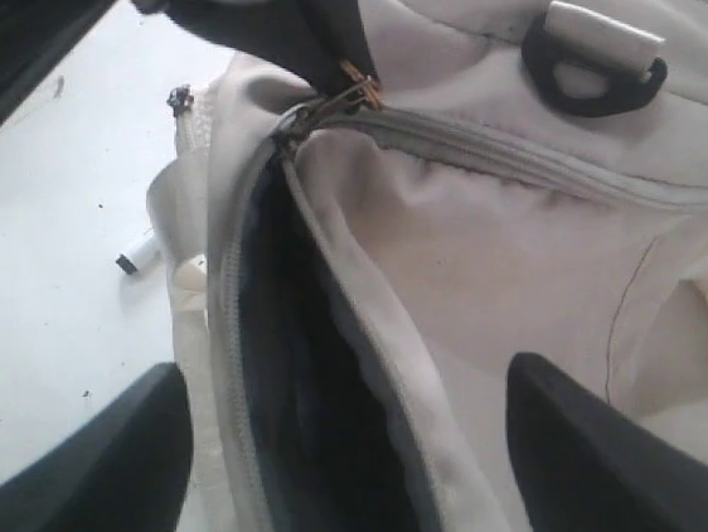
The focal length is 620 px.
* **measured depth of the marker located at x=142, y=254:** 36.1 centimetres
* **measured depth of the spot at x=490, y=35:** 22.3 centimetres
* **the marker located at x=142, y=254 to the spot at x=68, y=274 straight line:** 4.5 centimetres
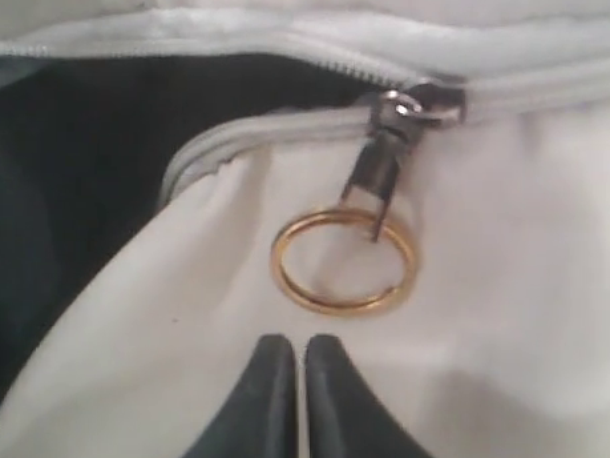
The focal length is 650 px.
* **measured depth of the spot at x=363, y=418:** 8.8 centimetres
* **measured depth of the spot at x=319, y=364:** 10.4 centimetres
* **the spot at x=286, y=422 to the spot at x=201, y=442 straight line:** 1.4 centimetres
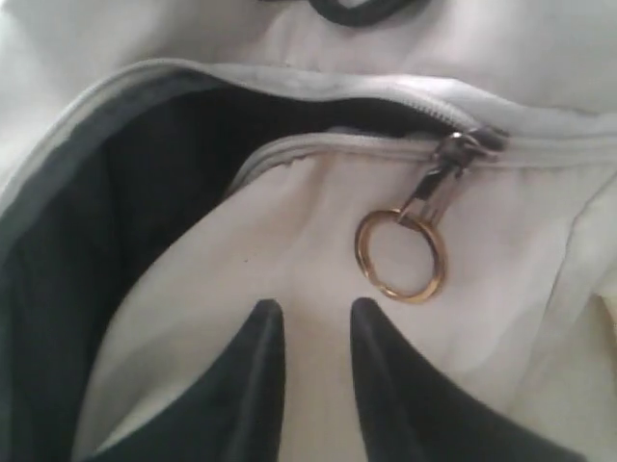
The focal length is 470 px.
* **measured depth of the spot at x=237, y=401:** 7.5 centimetres
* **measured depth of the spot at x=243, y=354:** 9.1 centimetres
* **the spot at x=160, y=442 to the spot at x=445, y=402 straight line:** 4.2 centimetres
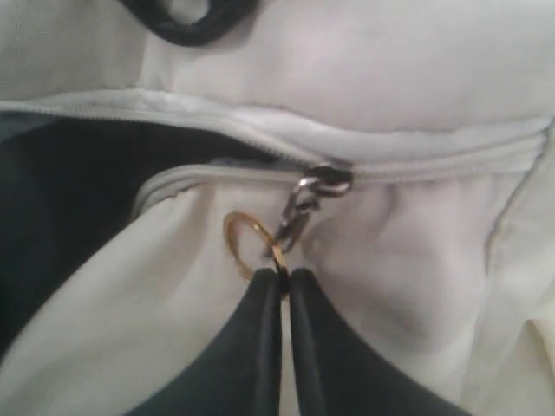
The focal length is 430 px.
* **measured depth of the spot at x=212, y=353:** 7.8 centimetres
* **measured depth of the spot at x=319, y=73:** 9.4 centimetres
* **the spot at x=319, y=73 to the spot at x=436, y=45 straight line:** 2.4 centimetres
